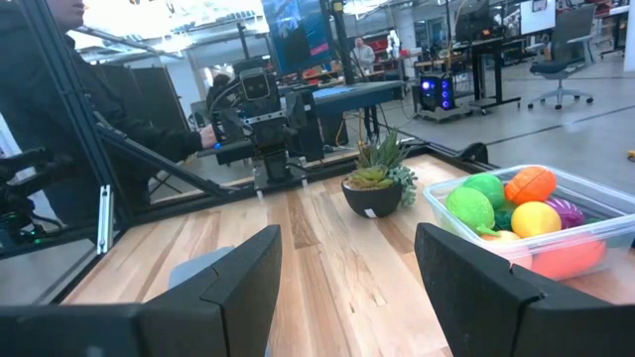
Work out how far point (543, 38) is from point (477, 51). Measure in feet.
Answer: Looks like 2.8 feet.
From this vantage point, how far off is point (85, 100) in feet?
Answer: About 2.1 feet.
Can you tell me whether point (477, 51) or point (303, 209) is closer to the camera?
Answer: Point (303, 209), by the look of it.
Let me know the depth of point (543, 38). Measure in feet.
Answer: Around 14.1 feet.
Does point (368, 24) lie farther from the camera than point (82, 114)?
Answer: Yes.
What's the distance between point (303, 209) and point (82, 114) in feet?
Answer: I'd say 1.6 feet.
